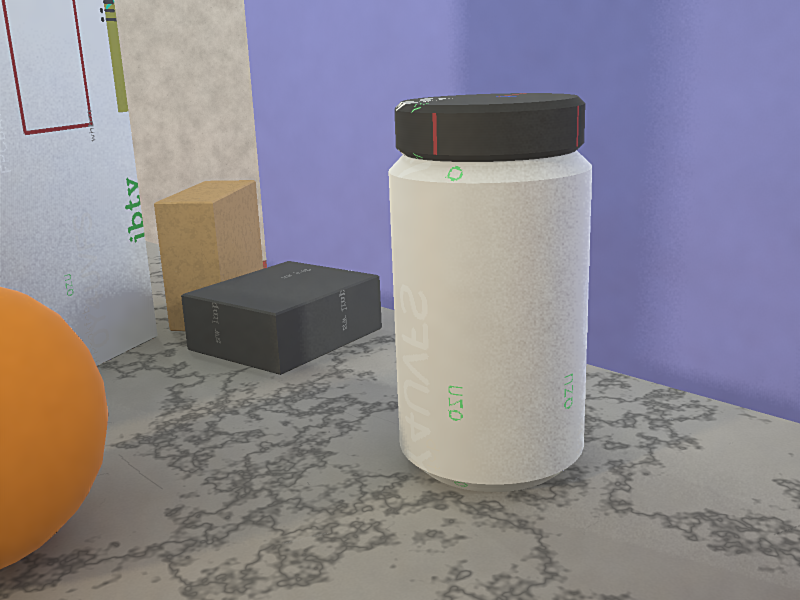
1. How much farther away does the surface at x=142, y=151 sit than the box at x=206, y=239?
It's 276.5 cm deeper.
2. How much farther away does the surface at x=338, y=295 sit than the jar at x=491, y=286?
It's 14.6 cm deeper.
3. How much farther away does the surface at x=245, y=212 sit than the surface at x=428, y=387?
It's 19.1 cm deeper.
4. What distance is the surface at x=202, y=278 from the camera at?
Roughly 39.9 cm.
